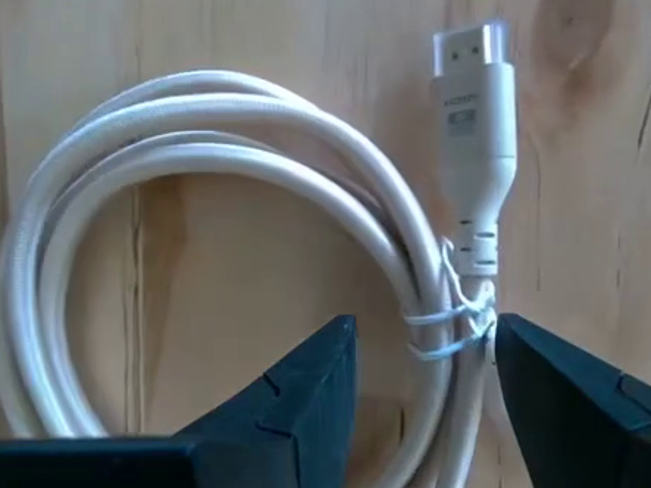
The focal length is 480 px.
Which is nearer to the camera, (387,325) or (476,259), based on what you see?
(476,259)

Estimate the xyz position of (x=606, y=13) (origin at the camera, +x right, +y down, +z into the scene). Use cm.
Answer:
(6.5, -5.4, 10.3)

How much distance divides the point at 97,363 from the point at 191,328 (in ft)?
0.12

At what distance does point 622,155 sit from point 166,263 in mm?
126

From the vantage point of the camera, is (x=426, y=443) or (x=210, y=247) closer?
(x=426, y=443)

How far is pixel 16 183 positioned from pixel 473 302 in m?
0.14

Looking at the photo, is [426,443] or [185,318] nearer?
[426,443]

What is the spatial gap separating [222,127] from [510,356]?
3.46 inches

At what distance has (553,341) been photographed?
84mm

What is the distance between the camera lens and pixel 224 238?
13.9cm

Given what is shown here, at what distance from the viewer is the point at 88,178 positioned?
0.431 ft

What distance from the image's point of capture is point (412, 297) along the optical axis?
11.1 cm

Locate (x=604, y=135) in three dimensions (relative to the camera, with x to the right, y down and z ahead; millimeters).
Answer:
(67, -26, 107)

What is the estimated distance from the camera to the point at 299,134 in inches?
4.79

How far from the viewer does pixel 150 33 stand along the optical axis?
5.33 inches

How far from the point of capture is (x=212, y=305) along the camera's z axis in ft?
0.47

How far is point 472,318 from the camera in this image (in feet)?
0.35

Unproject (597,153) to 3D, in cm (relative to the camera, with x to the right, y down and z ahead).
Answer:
(6.6, -2.2, 10.8)

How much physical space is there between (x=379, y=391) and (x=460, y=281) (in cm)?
4.4

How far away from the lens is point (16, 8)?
146 millimetres

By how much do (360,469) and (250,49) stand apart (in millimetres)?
121
